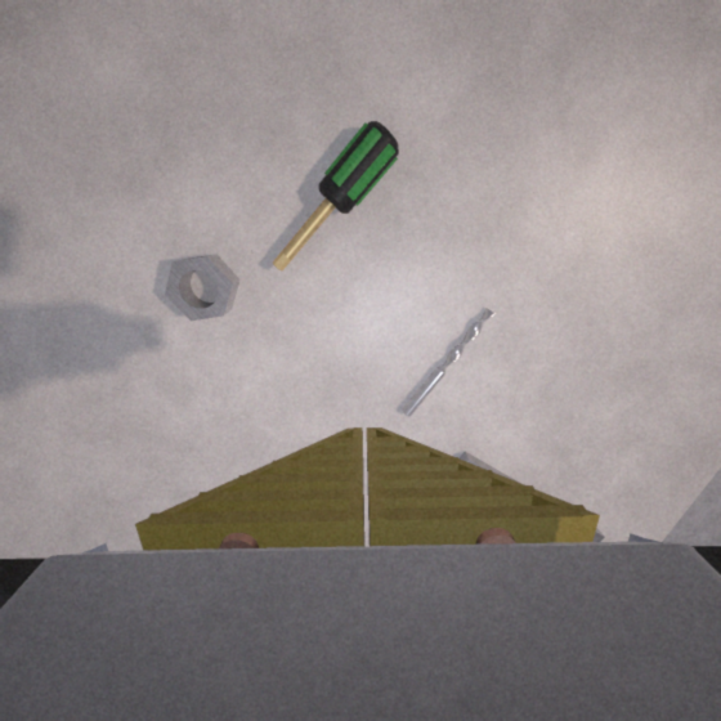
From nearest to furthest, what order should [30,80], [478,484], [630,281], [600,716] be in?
1. [600,716]
2. [478,484]
3. [30,80]
4. [630,281]

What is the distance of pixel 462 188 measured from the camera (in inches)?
9.91

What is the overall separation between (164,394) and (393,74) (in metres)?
0.267

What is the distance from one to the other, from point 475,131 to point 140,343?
0.268 metres

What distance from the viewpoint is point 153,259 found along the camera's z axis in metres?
0.258

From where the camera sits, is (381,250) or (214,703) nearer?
(214,703)

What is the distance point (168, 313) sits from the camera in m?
0.271

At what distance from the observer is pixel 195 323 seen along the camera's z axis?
0.899 ft

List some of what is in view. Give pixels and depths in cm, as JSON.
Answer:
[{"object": "screwdriver", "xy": [346, 182], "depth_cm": 22.4}, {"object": "nut", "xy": [187, 295], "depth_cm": 25.5}]

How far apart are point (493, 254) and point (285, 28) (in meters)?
0.185

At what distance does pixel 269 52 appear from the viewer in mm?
222

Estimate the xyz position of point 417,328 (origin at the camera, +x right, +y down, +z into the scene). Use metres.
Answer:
(0.042, -0.023, 0.283)

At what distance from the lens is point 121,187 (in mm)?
242

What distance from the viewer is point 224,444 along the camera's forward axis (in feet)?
1.012

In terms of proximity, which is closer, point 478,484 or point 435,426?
point 478,484

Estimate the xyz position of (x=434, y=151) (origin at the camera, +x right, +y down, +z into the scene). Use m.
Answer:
(0.047, -0.133, 0.244)

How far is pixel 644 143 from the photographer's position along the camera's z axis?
0.248 meters

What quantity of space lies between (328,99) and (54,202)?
18.5cm
